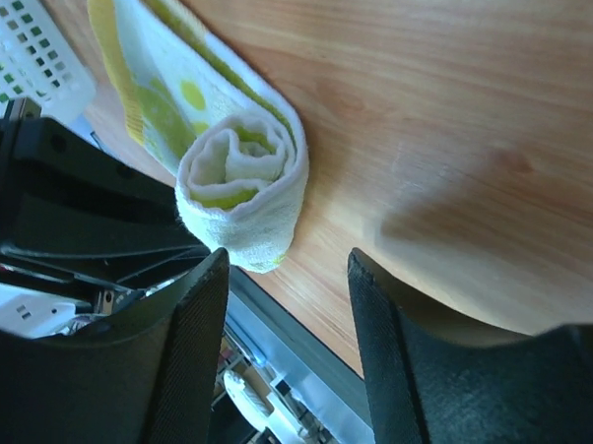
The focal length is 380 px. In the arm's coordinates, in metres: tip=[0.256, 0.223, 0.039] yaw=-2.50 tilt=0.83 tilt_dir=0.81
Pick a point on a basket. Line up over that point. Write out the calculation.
Basket: at (28, 59)
Where the gripper would land: (338, 216)
Gap right in the image: about -0.309 m
Gap up in the image: about -0.063 m, ignoring height (the point only appears above the landing spot because of the viewpoint)
Image right, in the arm's axes = (cos(yaw), sin(yaw)) = (cos(-2.50), sin(-2.50)) = (-0.801, -0.598)
Image up, in the arm's axes = (-sin(yaw), cos(yaw)) = (0.598, -0.801)
Move = gap right * image right + gap up * image up = -0.309 * (-0.801, -0.598) + (-0.063) * (0.598, -0.801) = (0.210, 0.235) m
New position = tip + move = (0.256, 0.223) + (0.210, 0.235) = (0.466, 0.458) m
Length of the move = sqrt(0.210^2 + 0.235^2) = 0.315 m
Lined up already (within 0.02 m)? 0.315 >= 0.02, so no
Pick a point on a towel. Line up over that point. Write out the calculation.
Towel: at (203, 113)
Where the gripper would land: (338, 216)
Gap right in the image: about -0.074 m
Gap up in the image: about 0.015 m
Image right, in the arm's axes = (cos(yaw), sin(yaw)) = (cos(-2.50), sin(-2.50)) = (-0.801, -0.598)
Image up, in the arm's axes = (-sin(yaw), cos(yaw)) = (0.598, -0.801)
Move = gap right * image right + gap up * image up = -0.074 * (-0.801, -0.598) + 0.015 * (0.598, -0.801) = (0.068, 0.032) m
New position = tip + move = (0.256, 0.223) + (0.068, 0.032) = (0.324, 0.255) m
Length of the move = sqrt(0.068^2 + 0.032^2) = 0.075 m
Lined up already (within 0.02 m)? 0.075 >= 0.02, so no
